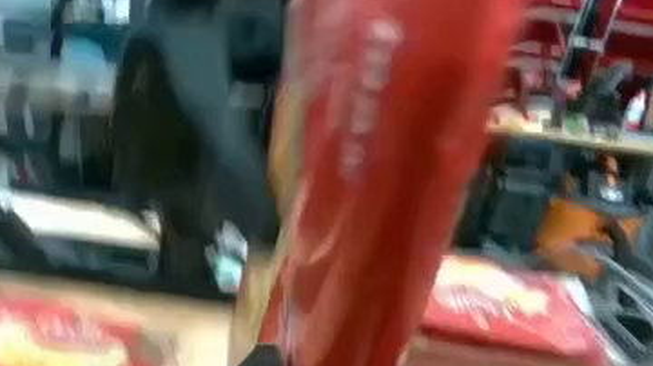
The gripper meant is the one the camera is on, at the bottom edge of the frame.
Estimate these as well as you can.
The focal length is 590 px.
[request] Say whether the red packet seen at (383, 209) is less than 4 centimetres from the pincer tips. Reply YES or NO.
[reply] NO
